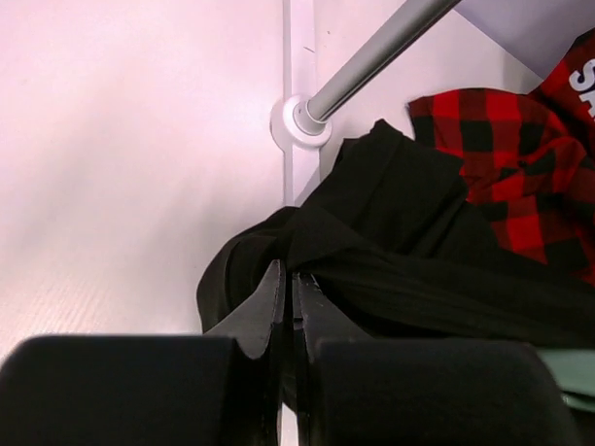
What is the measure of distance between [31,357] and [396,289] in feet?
0.422

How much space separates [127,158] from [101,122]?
38 millimetres

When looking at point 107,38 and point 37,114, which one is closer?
point 37,114

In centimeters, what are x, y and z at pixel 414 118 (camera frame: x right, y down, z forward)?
(14.2, -12.7, 45.9)

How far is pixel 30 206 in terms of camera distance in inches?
11.14

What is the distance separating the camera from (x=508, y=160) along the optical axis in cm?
47.3

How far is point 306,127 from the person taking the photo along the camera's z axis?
0.361 m

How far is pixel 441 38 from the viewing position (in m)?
0.525

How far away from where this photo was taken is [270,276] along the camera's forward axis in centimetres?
12.6

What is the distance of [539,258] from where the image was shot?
1.476ft

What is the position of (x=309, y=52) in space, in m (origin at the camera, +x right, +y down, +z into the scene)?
(0.013, -0.185, 0.411)

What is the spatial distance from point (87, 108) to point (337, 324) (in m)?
0.320

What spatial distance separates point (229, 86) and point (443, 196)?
0.759 feet

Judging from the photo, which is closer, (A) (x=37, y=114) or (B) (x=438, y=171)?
(A) (x=37, y=114)

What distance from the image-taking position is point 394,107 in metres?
0.454

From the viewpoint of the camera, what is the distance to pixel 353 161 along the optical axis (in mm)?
339

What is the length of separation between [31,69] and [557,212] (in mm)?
558

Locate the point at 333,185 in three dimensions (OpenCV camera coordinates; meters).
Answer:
(0.031, -0.033, 0.328)

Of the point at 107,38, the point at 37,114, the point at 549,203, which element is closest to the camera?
the point at 37,114

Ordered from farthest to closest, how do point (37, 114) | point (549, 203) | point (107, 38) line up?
1. point (549, 203)
2. point (107, 38)
3. point (37, 114)

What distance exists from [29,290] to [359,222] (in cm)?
25.3

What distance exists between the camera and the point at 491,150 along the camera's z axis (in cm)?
47.3

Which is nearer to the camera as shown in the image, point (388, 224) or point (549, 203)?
point (388, 224)
